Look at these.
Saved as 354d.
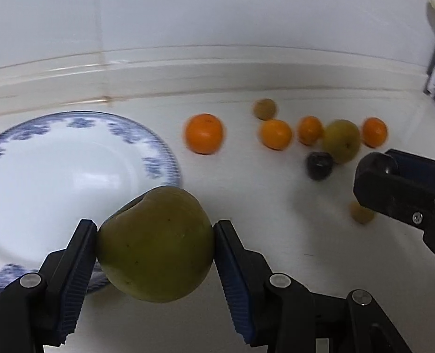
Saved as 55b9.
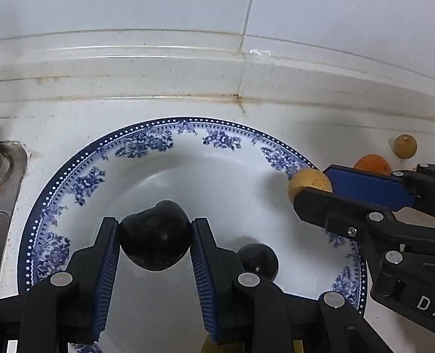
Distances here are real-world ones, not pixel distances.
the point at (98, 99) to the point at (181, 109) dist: 7.5 centimetres
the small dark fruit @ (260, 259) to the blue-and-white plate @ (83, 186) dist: 11.6 centimetres
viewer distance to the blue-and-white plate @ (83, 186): 16.7 centimetres
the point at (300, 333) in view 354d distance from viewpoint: 6.5 centimetres
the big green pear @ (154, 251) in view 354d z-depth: 9.7 centimetres
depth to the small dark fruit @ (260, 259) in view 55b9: 15.2 centimetres
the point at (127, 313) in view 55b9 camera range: 13.4 centimetres
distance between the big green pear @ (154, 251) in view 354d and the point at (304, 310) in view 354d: 5.4 centimetres
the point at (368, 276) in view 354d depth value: 21.2 centimetres
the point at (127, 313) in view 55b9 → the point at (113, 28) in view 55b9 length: 20.8 centimetres
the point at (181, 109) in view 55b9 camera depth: 24.5 centimetres
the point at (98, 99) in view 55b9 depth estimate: 23.2 centimetres
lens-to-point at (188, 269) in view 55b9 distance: 15.8 centimetres
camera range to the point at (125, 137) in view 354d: 27.3 centimetres
